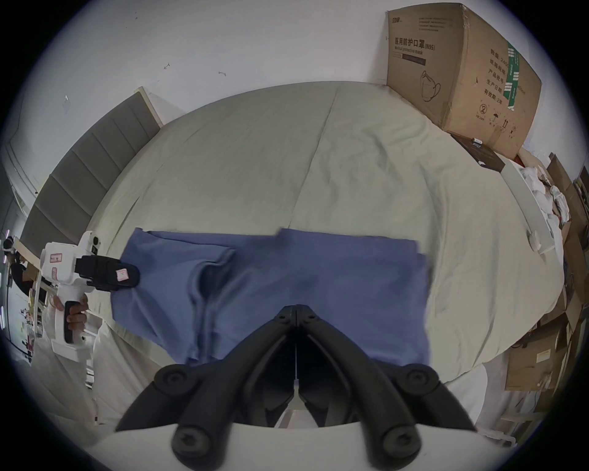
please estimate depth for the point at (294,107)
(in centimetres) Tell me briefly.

The estimated depth of the point at (294,107) from the camera is 47.5 centimetres.

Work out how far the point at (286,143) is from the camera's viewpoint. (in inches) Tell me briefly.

Relative to the camera, the point at (286,143) sits at a depth of 13.7 inches.

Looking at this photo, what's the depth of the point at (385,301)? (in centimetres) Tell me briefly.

Seen from the camera, the point at (385,301) lies at a depth of 16.8 centimetres.

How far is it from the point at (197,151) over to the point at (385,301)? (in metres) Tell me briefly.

Measured in 3D, the distance from the point at (197,151) to the point at (385,301) is 0.556 metres.

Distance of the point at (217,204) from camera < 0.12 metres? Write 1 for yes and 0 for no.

0

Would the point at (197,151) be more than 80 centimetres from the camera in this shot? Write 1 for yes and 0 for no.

0

